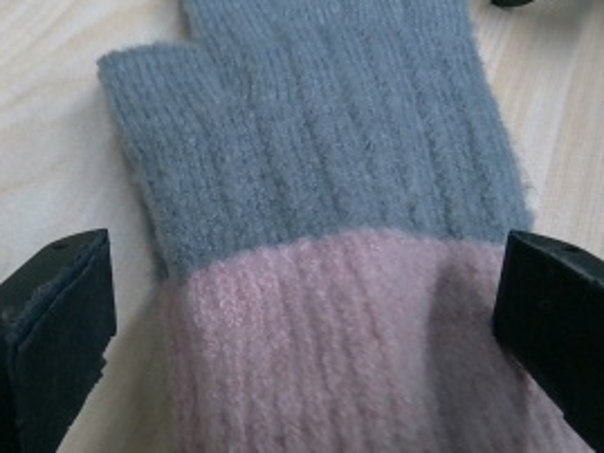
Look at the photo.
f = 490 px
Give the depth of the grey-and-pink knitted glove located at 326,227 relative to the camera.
0.109 metres
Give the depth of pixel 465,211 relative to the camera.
0.127 metres
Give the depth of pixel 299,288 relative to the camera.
0.097 metres
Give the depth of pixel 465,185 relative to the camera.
0.136 metres
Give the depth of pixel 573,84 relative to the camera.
0.190 metres
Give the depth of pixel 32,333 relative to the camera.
0.062 metres
